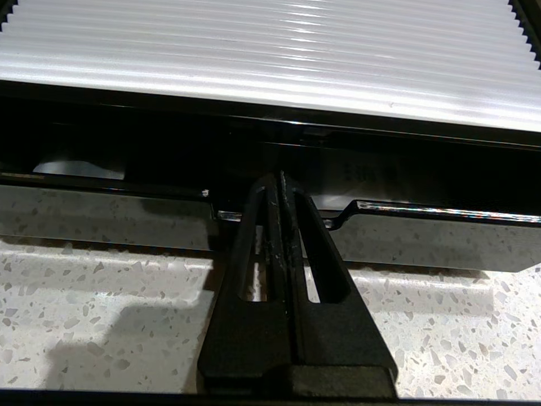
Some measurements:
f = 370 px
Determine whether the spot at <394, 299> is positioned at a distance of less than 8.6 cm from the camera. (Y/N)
N

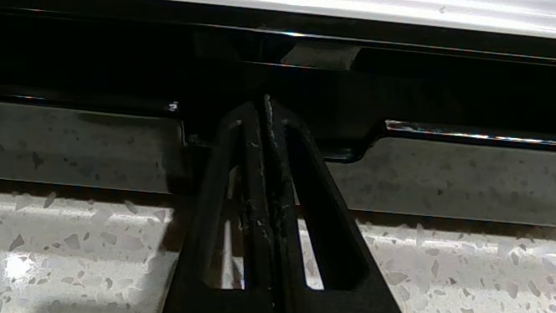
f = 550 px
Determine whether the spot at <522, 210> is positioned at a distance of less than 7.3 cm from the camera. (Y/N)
N

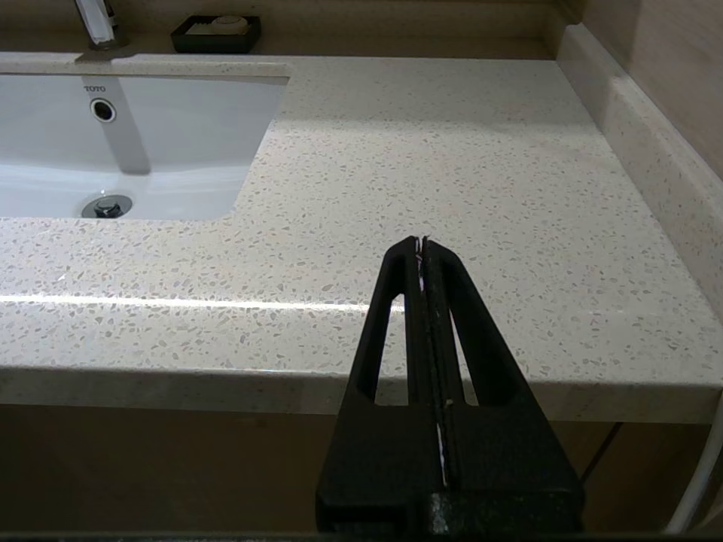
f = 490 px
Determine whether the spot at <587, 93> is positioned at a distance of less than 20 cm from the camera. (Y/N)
N

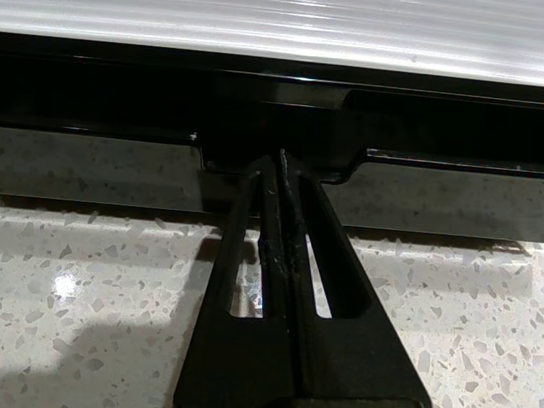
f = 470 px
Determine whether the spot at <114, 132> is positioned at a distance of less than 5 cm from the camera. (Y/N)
N

